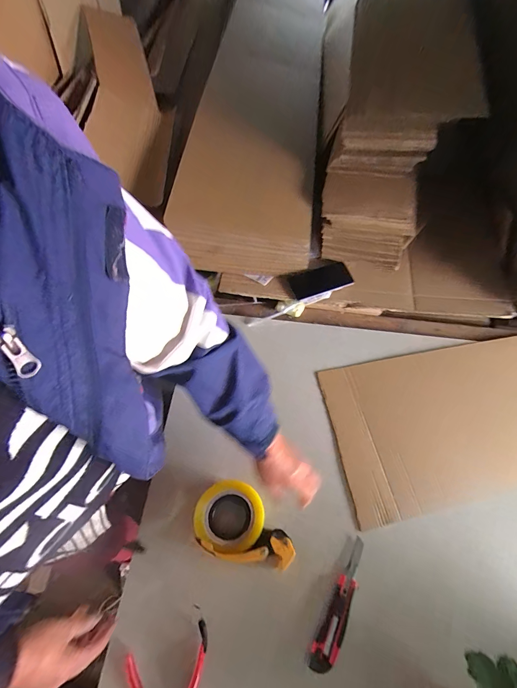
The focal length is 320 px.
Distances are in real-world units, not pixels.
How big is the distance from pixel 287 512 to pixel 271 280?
558 millimetres

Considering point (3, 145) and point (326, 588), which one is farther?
point (326, 588)

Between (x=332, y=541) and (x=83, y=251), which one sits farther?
(x=332, y=541)

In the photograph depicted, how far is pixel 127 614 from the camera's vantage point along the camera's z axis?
491mm

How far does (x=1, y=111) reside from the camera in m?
0.155

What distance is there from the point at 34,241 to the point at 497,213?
4.942 ft

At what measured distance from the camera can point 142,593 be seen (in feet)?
1.700

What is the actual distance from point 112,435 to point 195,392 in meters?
0.200

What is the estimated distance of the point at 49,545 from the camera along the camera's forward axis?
0.856ft

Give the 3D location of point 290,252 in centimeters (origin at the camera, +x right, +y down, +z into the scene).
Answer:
(8.8, -22.9, 83.8)

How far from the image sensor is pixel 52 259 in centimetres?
17.8

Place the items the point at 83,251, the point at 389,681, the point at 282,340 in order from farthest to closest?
the point at 282,340 > the point at 389,681 > the point at 83,251

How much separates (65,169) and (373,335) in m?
0.746

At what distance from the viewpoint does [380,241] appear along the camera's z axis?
0.822m

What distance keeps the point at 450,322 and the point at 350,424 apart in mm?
454

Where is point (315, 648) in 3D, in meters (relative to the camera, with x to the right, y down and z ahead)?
(0.094, 0.492, 0.462)

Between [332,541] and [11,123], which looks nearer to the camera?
[11,123]

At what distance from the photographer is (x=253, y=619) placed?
515 mm

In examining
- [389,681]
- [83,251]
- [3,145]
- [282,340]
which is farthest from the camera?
[282,340]

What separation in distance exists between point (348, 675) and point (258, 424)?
17.99 inches

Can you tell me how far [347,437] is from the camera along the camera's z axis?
2.171 ft

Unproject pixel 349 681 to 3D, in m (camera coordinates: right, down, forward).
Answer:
(0.150, 0.553, 0.461)

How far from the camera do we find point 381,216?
79.5cm
